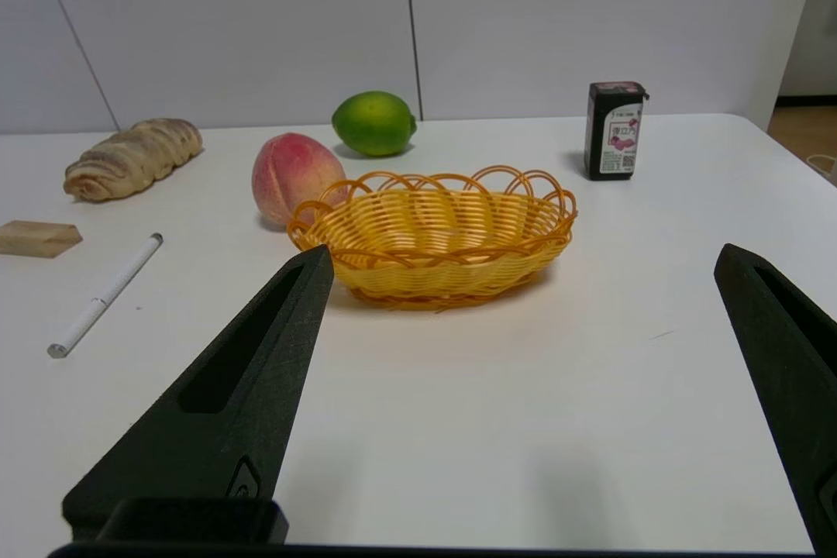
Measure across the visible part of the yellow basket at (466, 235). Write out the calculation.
Physical span: about 16.8 cm
Edges: (296, 245), (571, 232)
Apparent span = sqrt((571 - 296)^2 + (245 - 232)^2) = 275 px
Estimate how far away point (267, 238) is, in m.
0.413
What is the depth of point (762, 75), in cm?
60.1
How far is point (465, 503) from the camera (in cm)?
21.5
